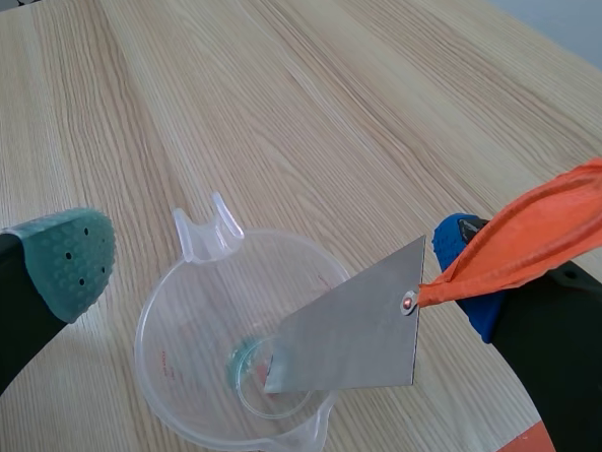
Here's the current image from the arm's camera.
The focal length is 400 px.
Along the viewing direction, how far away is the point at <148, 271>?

28.8 centimeters.

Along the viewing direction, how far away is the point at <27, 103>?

40.1 centimeters.

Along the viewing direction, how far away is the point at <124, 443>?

22.9 centimeters.

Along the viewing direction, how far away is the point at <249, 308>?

26.7 centimeters.

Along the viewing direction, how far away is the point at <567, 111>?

34.1 centimeters.

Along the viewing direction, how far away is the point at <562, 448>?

7.2 centimeters.

